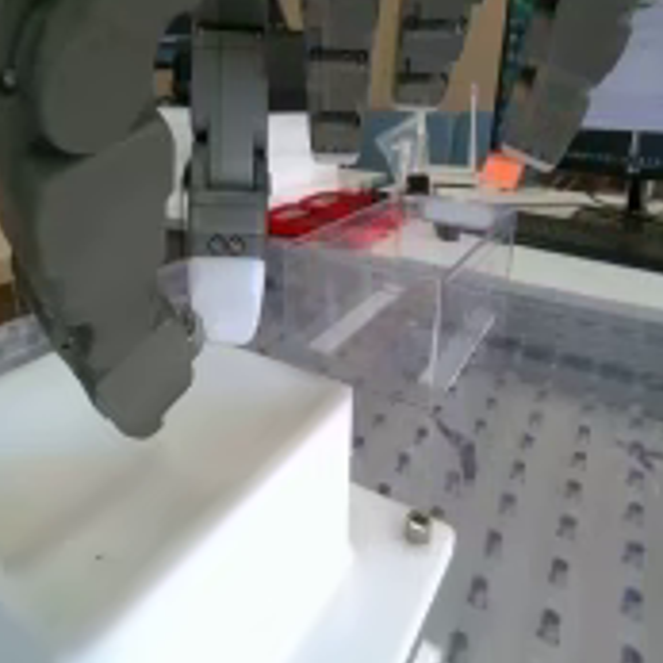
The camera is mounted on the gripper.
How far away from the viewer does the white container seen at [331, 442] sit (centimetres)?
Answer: The white container seen at [331, 442] sits about 17.1 cm away.
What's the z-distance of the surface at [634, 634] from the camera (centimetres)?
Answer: Somewhere near 18.5 cm.
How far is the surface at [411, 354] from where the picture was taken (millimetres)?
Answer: It's 305 mm away.
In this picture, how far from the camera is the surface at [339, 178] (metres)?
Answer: Roughly 1.535 m from the viewpoint.
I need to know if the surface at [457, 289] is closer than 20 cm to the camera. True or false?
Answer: False.
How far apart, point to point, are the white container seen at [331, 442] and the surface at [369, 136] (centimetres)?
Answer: Looks like 289.1 cm.
